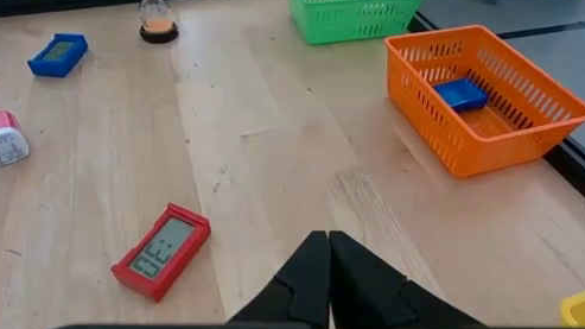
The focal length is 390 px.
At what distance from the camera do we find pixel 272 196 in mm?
307

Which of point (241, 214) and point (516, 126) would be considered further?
point (516, 126)

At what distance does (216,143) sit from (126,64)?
169mm

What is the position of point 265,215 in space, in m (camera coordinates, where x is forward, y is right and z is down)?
(0.294, -0.021, 0.039)

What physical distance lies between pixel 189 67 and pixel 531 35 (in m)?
2.269

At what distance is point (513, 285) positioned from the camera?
0.843ft

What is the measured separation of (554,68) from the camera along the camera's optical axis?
6.252 feet

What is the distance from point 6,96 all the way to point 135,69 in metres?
0.126

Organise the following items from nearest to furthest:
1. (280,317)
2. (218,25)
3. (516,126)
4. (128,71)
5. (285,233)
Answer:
(280,317) → (285,233) → (516,126) → (128,71) → (218,25)

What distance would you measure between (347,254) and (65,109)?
375mm

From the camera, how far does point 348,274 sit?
0.080 meters

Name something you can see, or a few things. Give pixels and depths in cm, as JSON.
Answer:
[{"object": "red clock", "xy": [158, 251], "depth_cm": 25.6}]

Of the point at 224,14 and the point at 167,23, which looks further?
the point at 224,14

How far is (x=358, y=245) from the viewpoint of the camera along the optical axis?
3.80 inches

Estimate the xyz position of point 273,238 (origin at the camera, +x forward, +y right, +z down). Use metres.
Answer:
(0.280, -0.014, 0.053)

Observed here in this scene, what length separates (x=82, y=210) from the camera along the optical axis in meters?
0.293

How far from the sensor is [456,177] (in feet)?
1.066

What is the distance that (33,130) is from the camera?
355 mm
